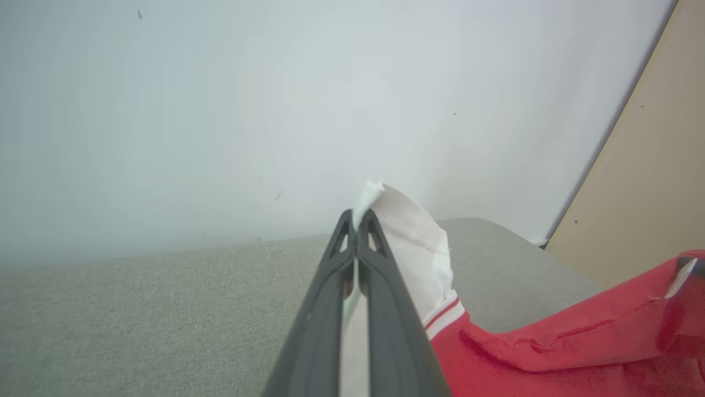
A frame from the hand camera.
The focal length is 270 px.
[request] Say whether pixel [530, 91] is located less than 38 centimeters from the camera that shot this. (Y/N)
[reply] N
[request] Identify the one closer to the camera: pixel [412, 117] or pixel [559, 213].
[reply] pixel [412, 117]
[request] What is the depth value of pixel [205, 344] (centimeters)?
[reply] 21.0 centimeters
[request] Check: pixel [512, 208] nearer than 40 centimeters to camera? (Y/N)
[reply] N
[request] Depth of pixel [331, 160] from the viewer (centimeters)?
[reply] 52.2 centimeters
